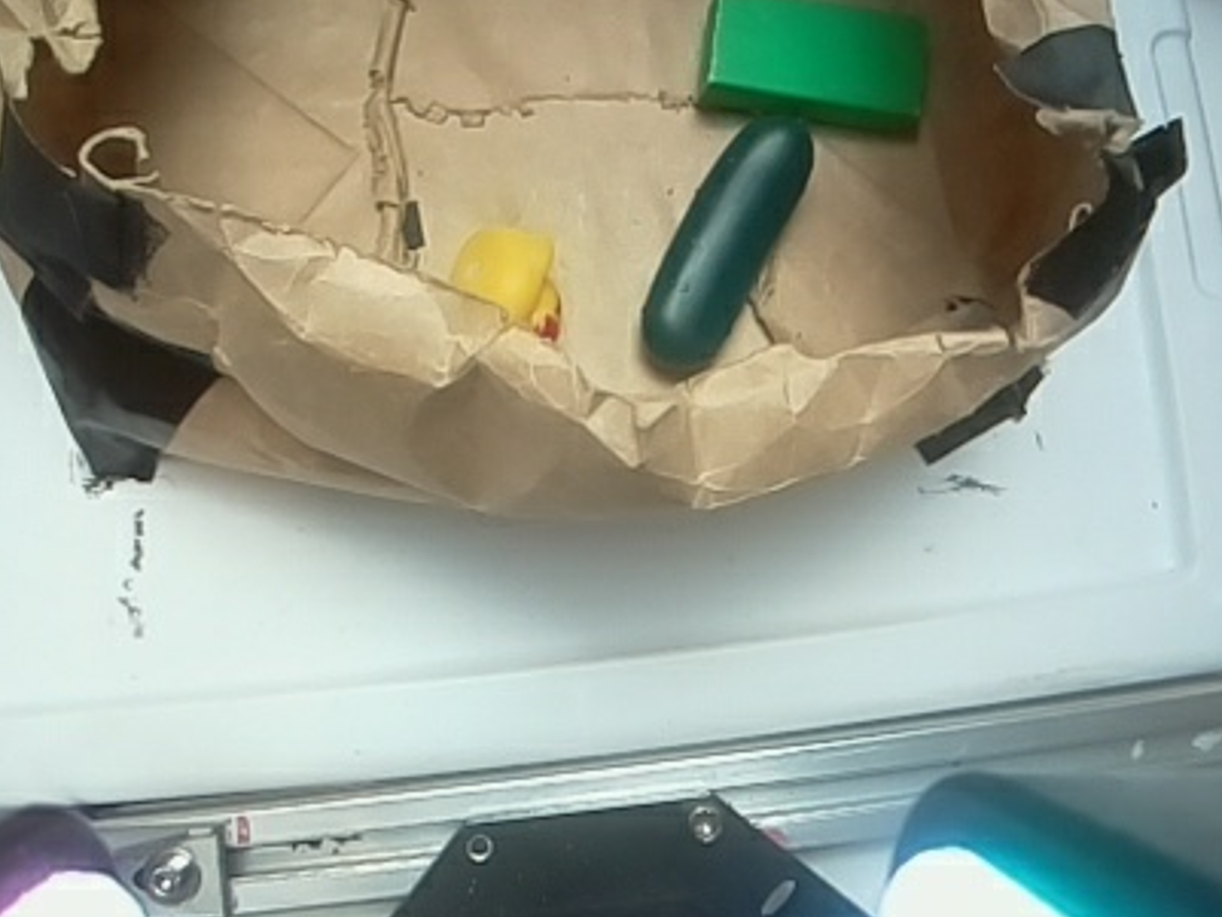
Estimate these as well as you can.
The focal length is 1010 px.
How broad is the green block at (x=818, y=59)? 3.4 cm, roughly.
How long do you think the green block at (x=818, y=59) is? 6.5 cm or so.
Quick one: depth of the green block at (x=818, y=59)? 28.0 cm or so.
